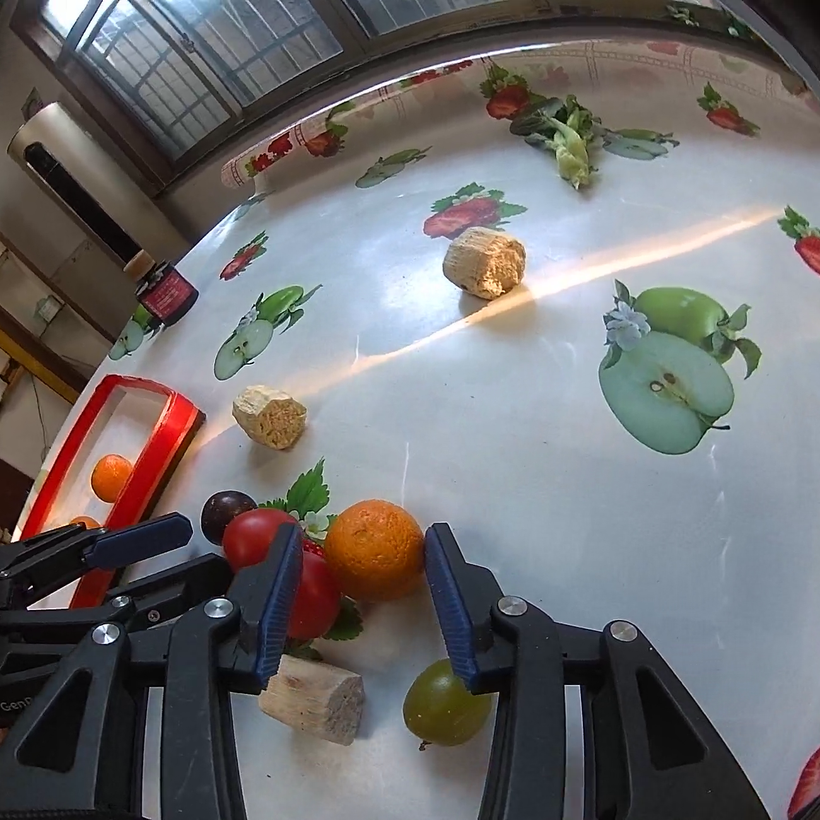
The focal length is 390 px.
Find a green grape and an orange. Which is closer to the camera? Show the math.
Green grape: pixel (441, 713), depth ≈ 8.4 cm
Orange: pixel (374, 542), depth ≈ 11.7 cm
Comparison: 8.4 < 11.7
Closer to the camera: green grape
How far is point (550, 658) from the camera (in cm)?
6.0
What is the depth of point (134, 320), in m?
0.435
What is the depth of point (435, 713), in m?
0.085
